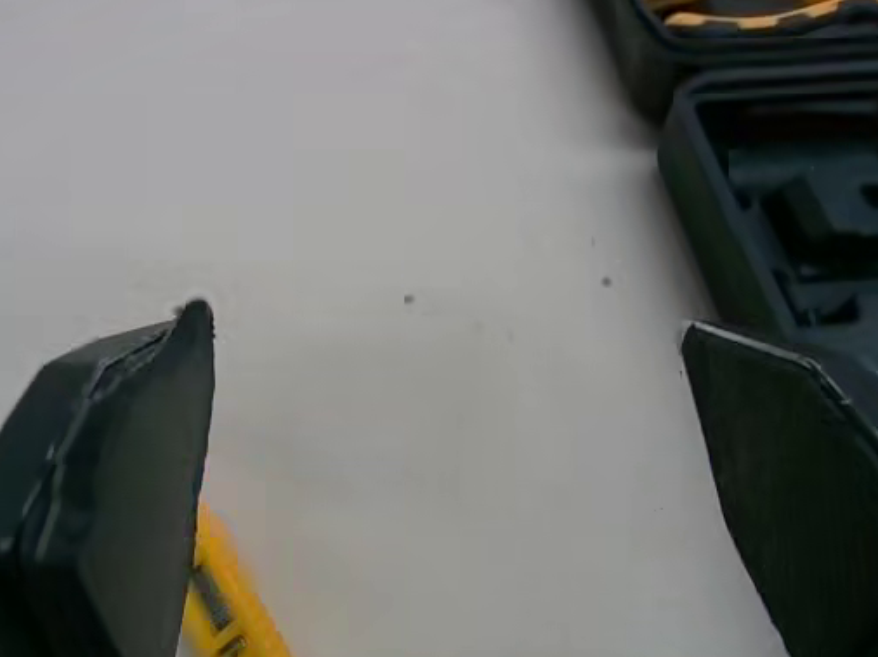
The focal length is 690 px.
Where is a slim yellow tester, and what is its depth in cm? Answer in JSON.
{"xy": [240, 631], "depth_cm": 16.4}
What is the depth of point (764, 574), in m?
0.078
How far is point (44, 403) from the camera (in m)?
0.064
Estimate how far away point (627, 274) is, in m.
0.221
